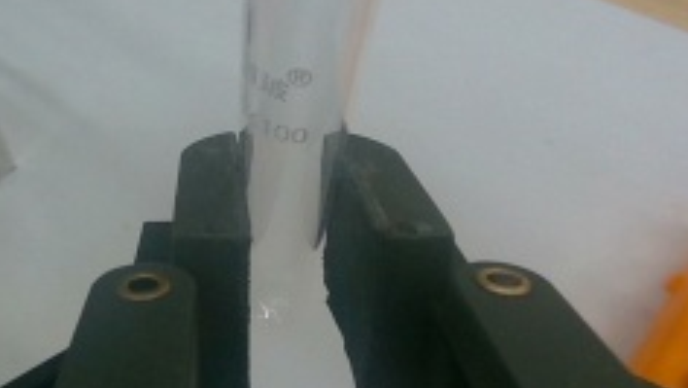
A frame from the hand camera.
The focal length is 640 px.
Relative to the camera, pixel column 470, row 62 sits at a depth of 0.35 meters.
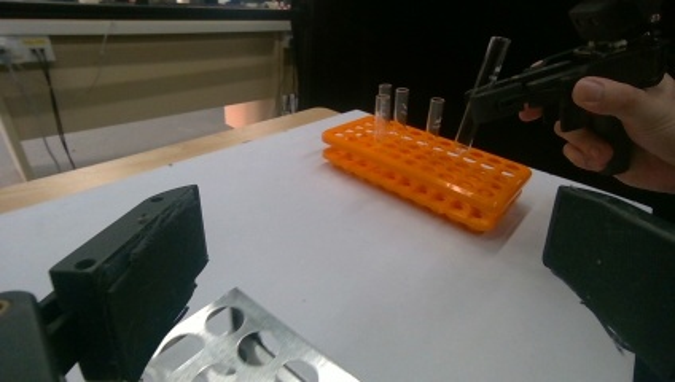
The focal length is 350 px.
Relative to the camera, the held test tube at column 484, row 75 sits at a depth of 0.29 meters.
